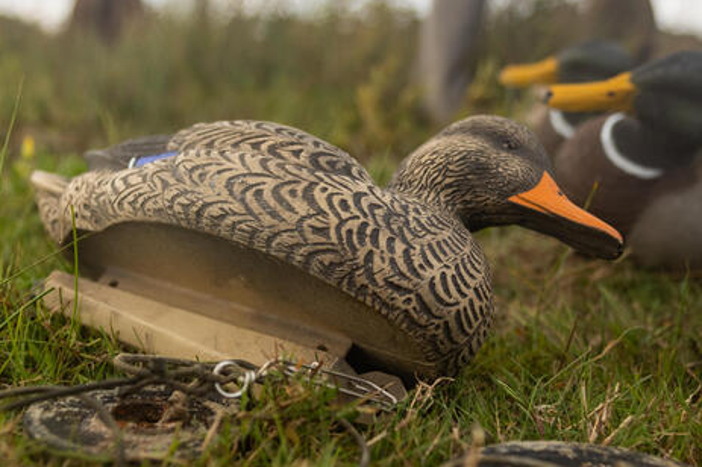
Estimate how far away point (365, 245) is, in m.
0.441
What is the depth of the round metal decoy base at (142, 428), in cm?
39.2
